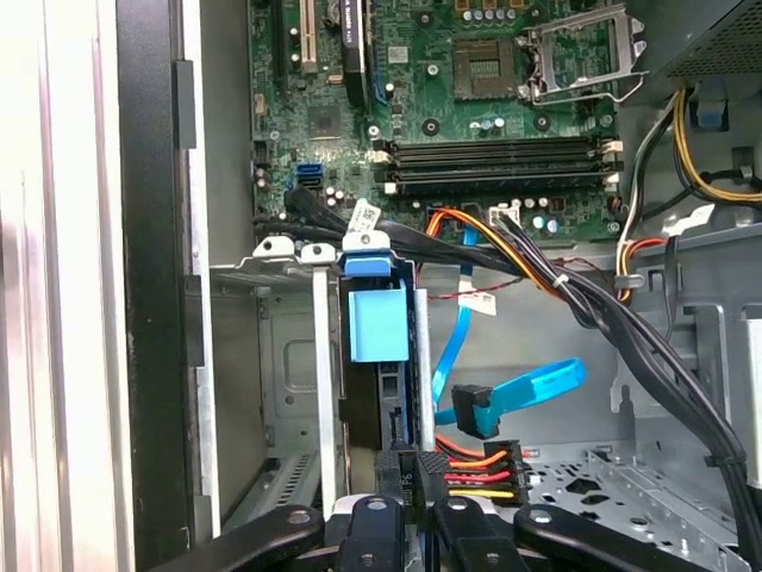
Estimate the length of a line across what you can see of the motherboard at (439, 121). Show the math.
True size ≈ 24.4 cm
Edges: (253, 121), (616, 121)
Apparent size = 616 − 253 = 363 px
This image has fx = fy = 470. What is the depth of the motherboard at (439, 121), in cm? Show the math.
Distance = focal length × true size / apparent size = 470 × 24.4 / 363 = 31.6 cm
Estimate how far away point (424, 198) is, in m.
0.312
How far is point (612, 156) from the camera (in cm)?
31.4
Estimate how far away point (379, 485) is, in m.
0.140
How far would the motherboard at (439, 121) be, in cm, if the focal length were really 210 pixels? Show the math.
Distance = focal length × true size / apparent size = 210 × 24.4 / 363 = 14.1 cm
